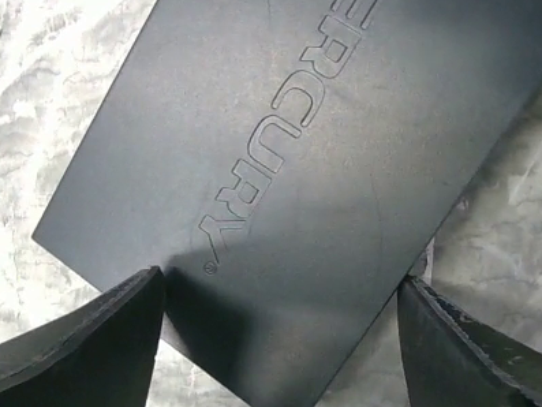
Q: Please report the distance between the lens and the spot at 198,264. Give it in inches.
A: 6 in
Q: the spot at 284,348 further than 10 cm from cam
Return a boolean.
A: true
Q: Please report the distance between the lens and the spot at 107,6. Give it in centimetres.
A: 19 cm
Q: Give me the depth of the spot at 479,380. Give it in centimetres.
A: 8 cm
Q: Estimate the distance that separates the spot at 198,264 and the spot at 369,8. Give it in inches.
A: 3 in
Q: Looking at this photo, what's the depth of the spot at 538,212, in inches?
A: 6 in
